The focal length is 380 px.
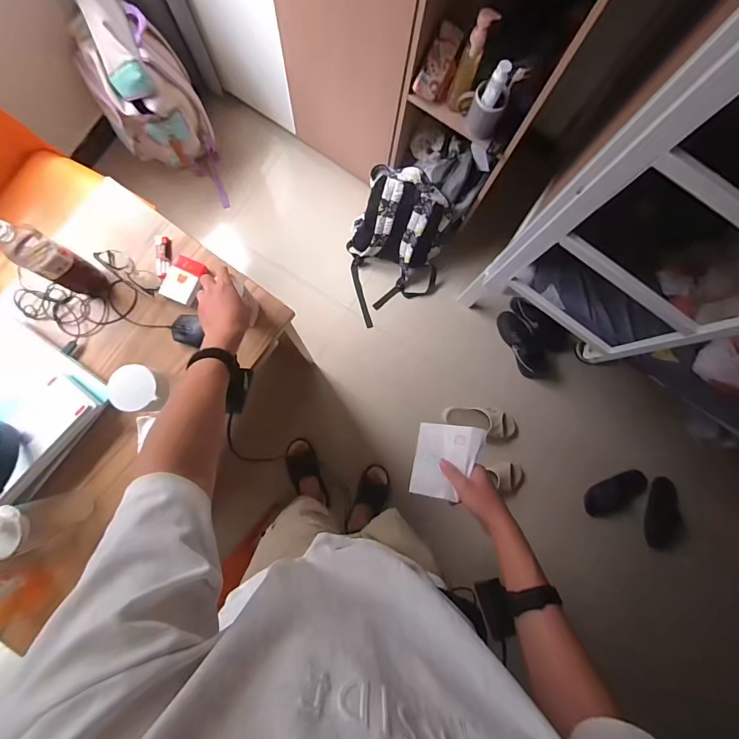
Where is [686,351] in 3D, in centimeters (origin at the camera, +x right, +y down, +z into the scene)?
(95.8, -5.3, 115.1)

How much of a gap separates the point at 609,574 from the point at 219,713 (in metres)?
2.081

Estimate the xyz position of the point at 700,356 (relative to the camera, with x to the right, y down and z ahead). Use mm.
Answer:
(982, -38, 1129)

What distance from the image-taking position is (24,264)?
62.0 centimetres

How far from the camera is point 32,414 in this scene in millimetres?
690

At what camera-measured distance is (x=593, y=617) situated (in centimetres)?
175.1

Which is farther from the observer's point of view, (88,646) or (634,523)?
(634,523)

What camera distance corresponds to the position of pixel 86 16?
109.7cm

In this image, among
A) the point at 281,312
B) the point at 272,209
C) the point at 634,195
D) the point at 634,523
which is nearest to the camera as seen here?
the point at 281,312

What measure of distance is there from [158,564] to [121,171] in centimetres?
183.0

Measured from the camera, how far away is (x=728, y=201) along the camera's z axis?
1.760 ft

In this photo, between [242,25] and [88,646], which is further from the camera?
[242,25]

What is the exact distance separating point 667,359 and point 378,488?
3.472ft

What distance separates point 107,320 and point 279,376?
679mm

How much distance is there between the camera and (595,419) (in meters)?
1.724

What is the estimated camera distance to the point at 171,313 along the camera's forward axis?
2.513 ft

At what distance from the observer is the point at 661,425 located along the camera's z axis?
163.1 cm

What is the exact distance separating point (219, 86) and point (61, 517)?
1.640 meters

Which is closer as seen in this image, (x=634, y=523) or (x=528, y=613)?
(x=528, y=613)

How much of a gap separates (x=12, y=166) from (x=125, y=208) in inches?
26.41

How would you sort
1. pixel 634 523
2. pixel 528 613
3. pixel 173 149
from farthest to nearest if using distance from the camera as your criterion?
pixel 634 523, pixel 173 149, pixel 528 613

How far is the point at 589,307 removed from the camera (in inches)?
45.02

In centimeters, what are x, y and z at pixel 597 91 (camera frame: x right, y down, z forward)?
(81.8, -99.9, 137.0)
